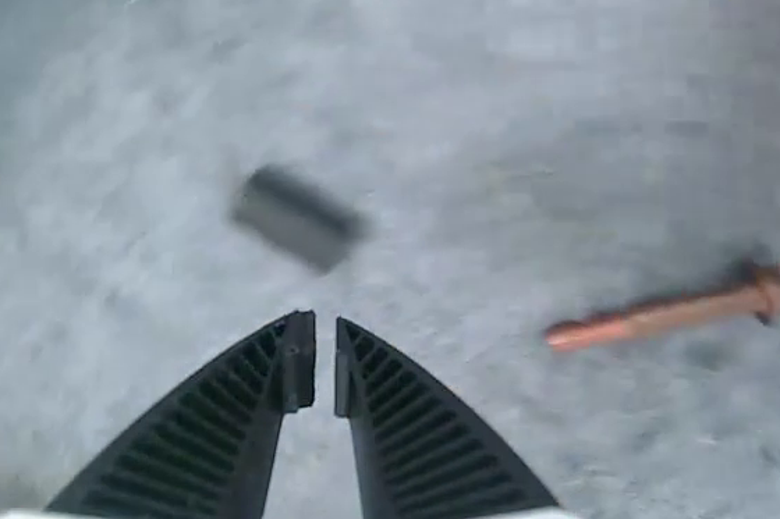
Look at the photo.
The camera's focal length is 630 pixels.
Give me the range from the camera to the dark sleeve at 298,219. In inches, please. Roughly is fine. Approximately 8in.
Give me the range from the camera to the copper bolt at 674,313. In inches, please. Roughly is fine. Approximately 8in.
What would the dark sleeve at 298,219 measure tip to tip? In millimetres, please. I'd put the dark sleeve at 298,219 at 40mm.
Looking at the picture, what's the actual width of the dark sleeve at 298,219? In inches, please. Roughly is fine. It measures about 1in.
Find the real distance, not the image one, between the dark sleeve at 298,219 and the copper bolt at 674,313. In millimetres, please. ~125mm
